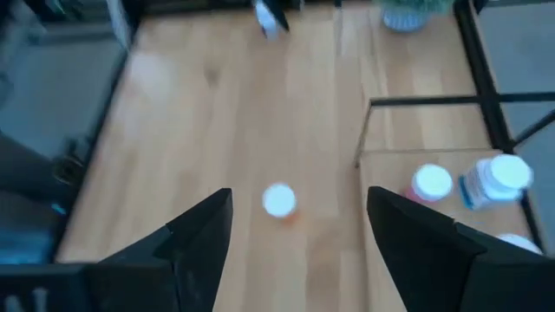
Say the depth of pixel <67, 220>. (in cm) 50.7 centimetres
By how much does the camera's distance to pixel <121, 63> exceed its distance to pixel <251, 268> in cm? 22.8 centimetres
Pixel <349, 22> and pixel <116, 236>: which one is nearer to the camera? pixel <116, 236>
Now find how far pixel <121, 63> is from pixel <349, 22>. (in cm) 52.5 centimetres
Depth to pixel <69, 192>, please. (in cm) 51.9 centimetres
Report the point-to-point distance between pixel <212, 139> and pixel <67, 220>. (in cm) 29.9 centimetres
